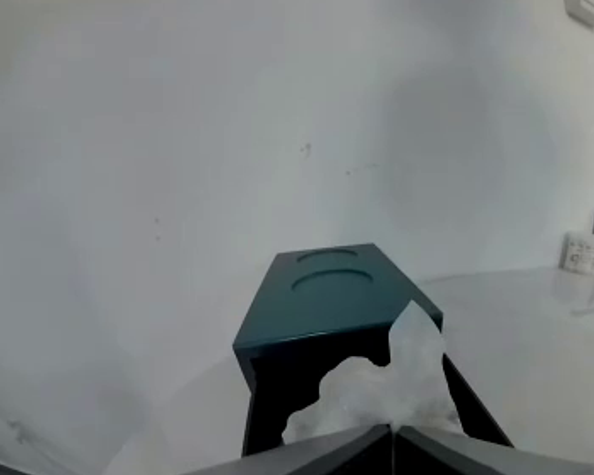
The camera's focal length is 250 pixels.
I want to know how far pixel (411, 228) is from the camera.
approx. 36.7 centimetres
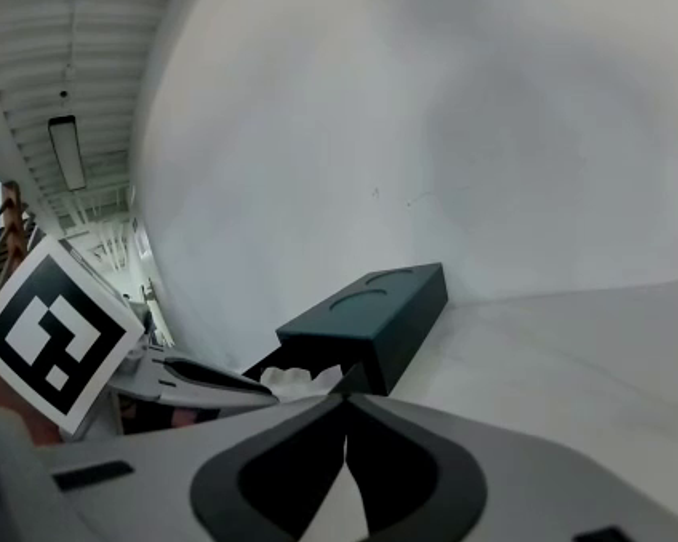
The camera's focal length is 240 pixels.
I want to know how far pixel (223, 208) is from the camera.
approx. 77.7 centimetres
